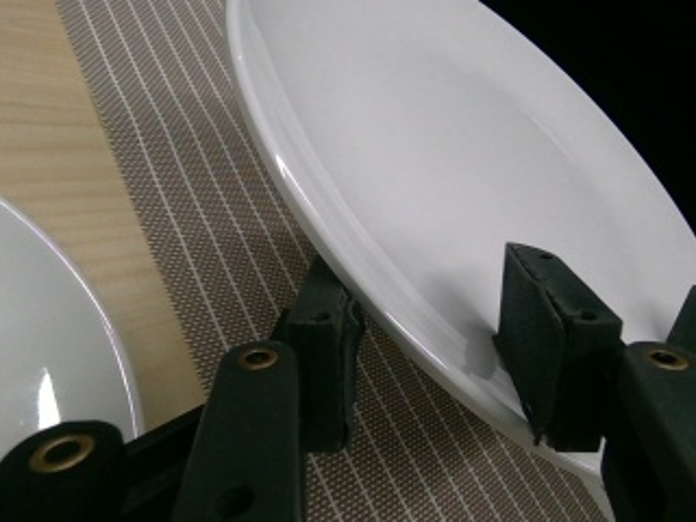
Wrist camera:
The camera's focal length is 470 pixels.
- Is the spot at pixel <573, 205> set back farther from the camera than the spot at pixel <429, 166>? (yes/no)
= Yes
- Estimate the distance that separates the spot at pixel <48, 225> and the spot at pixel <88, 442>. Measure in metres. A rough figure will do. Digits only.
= 0.13
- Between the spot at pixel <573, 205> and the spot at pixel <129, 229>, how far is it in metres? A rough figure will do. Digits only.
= 0.18
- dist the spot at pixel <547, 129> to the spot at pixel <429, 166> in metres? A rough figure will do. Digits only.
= 0.09
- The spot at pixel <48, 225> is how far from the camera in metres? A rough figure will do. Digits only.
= 0.17
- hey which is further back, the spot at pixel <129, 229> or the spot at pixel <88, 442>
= spot at pixel <129, 229>
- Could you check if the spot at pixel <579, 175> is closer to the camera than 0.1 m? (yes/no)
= No
